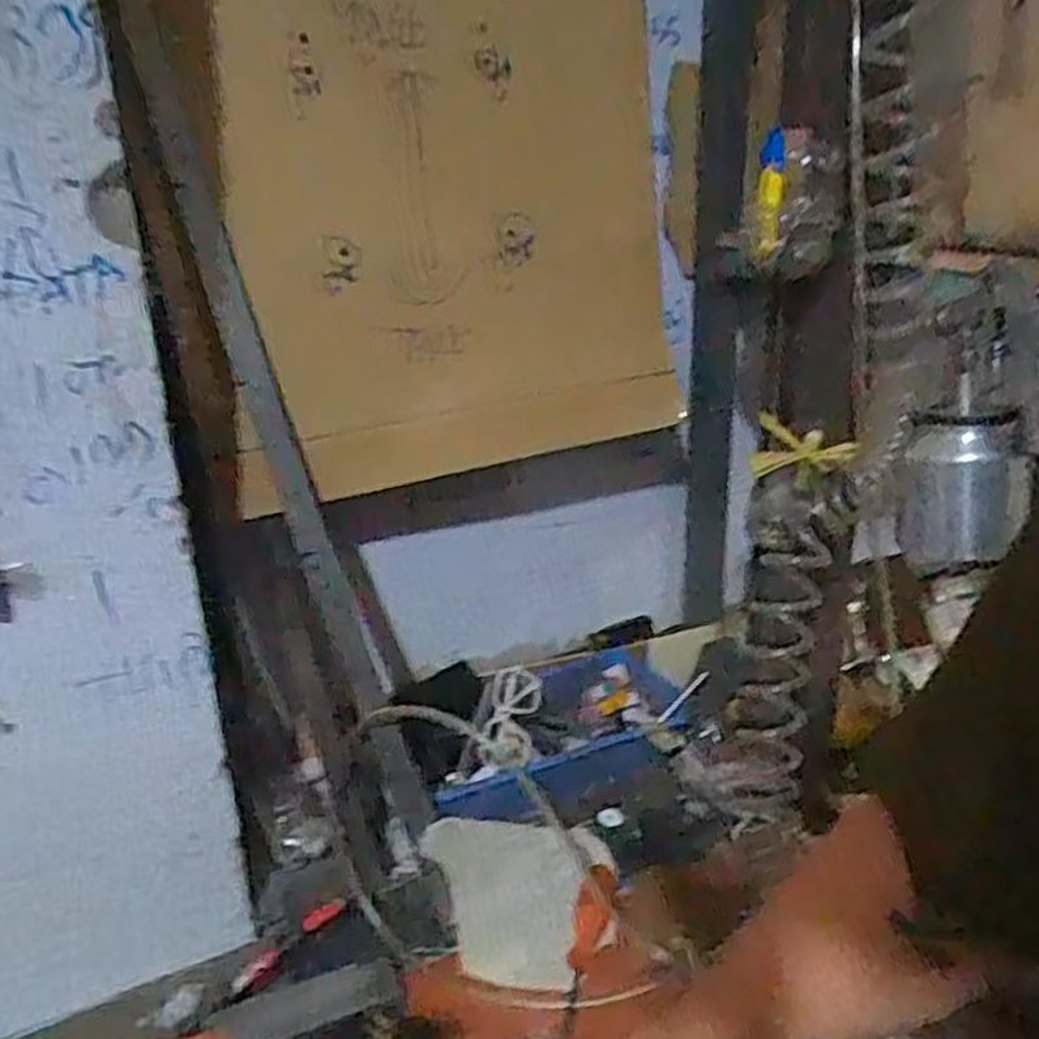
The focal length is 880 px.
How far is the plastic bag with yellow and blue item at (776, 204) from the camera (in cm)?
76.7
